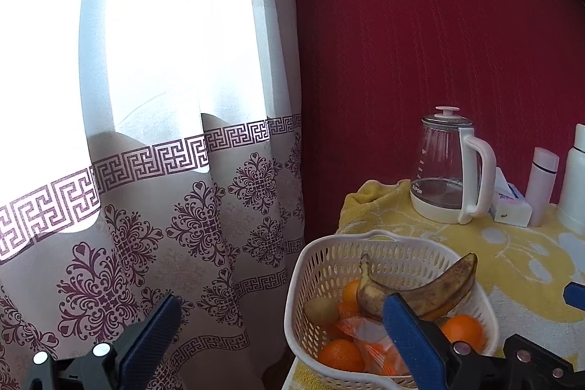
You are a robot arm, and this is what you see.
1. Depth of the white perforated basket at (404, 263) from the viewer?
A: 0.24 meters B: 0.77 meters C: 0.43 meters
A
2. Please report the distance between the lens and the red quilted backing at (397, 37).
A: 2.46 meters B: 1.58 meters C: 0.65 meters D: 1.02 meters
C
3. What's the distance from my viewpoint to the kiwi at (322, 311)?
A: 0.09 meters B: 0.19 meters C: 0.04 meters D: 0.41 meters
B
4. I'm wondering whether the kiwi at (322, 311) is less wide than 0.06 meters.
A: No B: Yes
B
